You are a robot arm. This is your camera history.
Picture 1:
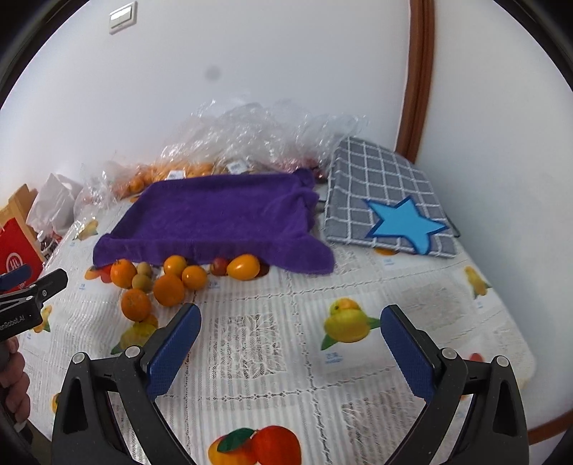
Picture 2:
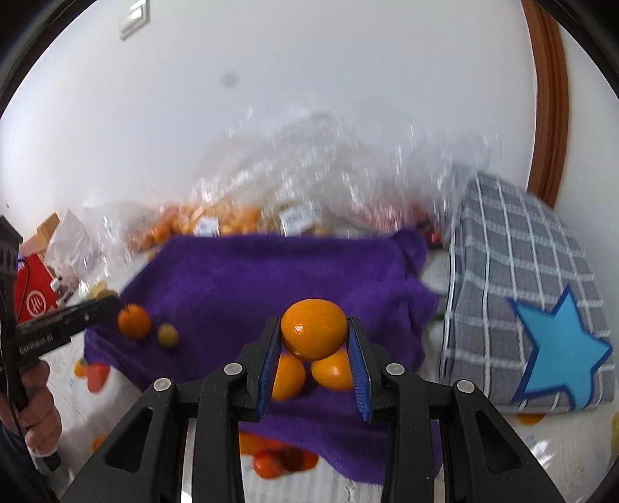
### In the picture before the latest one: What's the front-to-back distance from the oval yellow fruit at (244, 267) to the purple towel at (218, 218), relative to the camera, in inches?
4.2 inches.

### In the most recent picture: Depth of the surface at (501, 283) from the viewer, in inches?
7.6 inches.

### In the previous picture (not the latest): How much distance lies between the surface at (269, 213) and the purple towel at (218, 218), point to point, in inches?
3.6 inches.

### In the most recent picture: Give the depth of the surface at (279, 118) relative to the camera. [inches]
13.8 inches.

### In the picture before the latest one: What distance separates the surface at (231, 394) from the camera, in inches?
6.6 inches.

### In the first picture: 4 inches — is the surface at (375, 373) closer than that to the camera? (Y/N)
N.

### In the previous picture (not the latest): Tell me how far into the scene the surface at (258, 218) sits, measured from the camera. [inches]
14.7 inches.

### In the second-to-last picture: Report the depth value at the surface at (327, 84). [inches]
18.5 inches.

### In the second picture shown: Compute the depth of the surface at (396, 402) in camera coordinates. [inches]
2.5 inches.

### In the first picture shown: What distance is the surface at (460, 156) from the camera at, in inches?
15.5 inches.

